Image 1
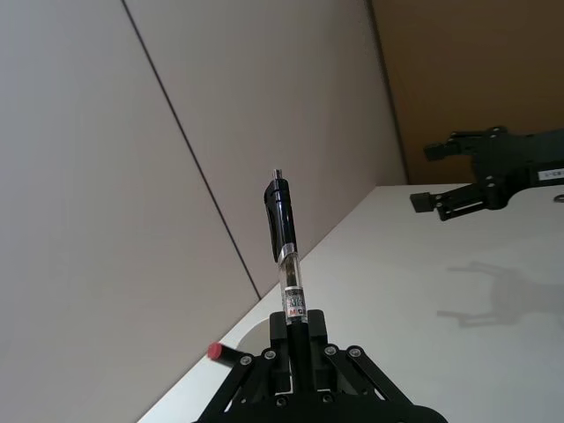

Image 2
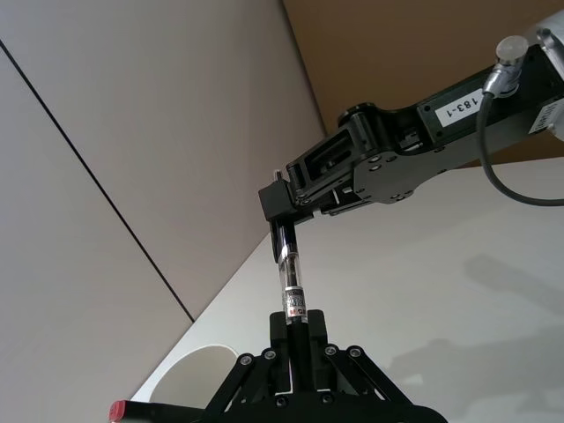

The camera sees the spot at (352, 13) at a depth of 0.697 m.
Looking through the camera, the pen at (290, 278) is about 0.180 m away.
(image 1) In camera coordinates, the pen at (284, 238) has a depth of 0.187 m.
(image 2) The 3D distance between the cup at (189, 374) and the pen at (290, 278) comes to 0.218 m.
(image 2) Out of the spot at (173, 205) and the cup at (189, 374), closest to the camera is the cup at (189, 374).
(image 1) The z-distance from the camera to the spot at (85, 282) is 0.401 m.
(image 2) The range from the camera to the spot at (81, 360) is 0.423 m.
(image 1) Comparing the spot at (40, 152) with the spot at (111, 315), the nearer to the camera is the spot at (40, 152).
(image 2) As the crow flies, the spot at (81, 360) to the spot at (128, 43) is 0.427 m.
